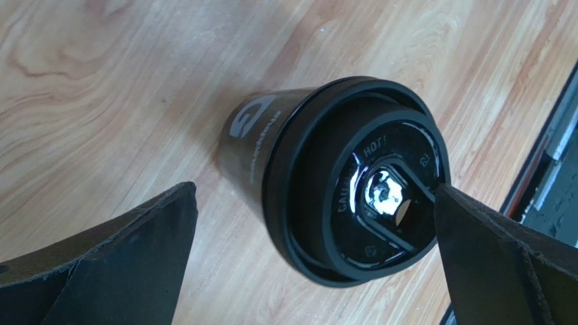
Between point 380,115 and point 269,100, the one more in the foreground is point 380,115.
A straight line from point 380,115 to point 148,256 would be 9 centimeters long.
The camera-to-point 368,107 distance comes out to 16 centimeters.
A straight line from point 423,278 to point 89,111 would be 29 centimeters long.
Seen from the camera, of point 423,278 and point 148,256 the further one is point 423,278.
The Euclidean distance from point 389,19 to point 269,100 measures 13 centimeters.
